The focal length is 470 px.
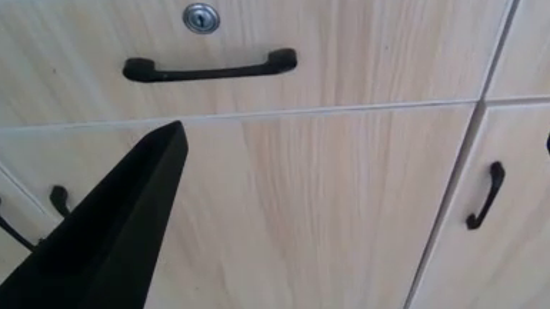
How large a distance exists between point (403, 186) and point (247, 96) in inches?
8.64

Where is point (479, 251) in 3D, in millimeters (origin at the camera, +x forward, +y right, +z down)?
(659, 304, 145)

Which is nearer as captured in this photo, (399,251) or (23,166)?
(23,166)

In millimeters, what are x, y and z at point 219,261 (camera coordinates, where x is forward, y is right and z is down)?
(681, -78, 154)

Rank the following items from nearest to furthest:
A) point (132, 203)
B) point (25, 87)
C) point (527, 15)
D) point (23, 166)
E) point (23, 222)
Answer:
1. point (132, 203)
2. point (527, 15)
3. point (25, 87)
4. point (23, 166)
5. point (23, 222)

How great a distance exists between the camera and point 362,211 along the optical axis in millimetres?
563

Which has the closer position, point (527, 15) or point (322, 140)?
point (527, 15)

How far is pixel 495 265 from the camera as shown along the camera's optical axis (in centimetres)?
70.0

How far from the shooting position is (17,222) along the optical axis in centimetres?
59.9

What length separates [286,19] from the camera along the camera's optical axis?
0.348 metres

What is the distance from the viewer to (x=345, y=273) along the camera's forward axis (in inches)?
28.62

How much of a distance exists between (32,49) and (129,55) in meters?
0.067

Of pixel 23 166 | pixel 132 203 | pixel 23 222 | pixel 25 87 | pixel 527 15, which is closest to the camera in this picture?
pixel 132 203

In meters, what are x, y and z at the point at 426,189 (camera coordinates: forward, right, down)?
(0.522, 0.176, 0.041)

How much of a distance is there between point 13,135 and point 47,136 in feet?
0.092

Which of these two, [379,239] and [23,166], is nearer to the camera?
[23,166]

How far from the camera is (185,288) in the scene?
0.759m

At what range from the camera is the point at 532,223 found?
1.935 ft

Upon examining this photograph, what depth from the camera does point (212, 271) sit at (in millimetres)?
714

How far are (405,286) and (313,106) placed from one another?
1.618 ft

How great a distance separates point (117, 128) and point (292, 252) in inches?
12.46

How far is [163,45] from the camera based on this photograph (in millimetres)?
365

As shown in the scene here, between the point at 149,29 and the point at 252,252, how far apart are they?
0.387 meters
